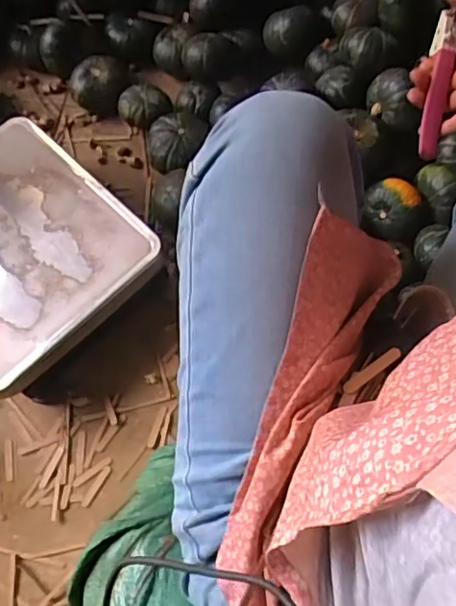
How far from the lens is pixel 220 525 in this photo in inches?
18.51

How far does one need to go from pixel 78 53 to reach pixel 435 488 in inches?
37.81

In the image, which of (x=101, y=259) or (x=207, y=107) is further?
(x=207, y=107)

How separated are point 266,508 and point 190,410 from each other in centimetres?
11.0

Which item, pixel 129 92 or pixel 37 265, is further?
pixel 129 92

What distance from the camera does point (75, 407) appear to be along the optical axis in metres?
0.839

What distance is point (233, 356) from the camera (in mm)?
461

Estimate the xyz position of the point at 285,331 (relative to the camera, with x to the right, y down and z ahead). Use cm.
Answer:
(4.3, 2.1, 44.5)

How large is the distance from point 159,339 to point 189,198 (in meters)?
0.405

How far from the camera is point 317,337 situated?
45.4 centimetres

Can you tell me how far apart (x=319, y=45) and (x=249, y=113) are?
546 millimetres

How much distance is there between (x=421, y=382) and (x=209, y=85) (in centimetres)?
77.0

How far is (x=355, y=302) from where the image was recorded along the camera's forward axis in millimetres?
480

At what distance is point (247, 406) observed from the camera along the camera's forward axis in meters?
0.460

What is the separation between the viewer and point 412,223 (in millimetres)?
805

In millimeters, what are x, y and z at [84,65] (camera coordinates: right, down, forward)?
(-219, -363, 987)

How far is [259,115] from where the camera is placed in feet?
1.524

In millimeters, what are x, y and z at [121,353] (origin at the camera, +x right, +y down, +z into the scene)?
(-147, 72, 859)

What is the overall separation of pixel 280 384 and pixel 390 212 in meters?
0.438

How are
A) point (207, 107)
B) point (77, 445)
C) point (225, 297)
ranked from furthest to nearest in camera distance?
point (207, 107)
point (77, 445)
point (225, 297)

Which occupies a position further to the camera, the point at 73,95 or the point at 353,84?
the point at 73,95

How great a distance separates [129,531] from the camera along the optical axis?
0.594 metres

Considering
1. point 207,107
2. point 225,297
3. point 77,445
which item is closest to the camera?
point 225,297
